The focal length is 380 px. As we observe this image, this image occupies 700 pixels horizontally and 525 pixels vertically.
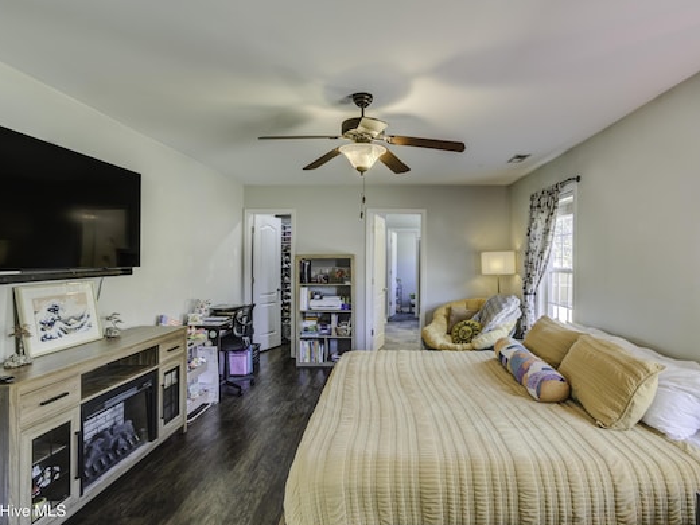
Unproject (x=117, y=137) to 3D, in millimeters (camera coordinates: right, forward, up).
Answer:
(-1824, 3136, 989)

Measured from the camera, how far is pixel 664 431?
1.74 metres

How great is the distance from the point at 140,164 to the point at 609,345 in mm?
3821

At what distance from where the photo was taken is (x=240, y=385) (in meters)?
4.28

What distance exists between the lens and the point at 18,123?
2374 millimetres

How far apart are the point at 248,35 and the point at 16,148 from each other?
1454 mm

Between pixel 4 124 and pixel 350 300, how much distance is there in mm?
3939

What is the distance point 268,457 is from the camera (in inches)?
113

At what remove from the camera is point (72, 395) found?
7.27 ft

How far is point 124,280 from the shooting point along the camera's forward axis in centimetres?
320

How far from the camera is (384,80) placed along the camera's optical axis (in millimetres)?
2210

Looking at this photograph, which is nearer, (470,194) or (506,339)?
(506,339)

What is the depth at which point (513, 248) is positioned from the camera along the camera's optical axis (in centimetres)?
515

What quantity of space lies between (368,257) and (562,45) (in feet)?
12.8

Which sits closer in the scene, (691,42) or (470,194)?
(691,42)

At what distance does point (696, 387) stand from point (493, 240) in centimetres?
370

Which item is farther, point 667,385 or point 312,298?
point 312,298

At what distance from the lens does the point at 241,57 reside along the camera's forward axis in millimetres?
2019

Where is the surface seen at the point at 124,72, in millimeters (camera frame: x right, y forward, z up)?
(-1283, 2261, 1094)

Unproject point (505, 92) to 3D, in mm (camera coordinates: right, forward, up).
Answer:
(993, 2321, 1083)

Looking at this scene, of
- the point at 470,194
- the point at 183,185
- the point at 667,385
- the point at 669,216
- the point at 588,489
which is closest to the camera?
the point at 588,489

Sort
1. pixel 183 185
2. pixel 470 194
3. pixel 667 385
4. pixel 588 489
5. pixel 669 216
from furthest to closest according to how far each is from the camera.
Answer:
1. pixel 470 194
2. pixel 183 185
3. pixel 669 216
4. pixel 667 385
5. pixel 588 489

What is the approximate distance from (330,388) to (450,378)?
0.86 meters
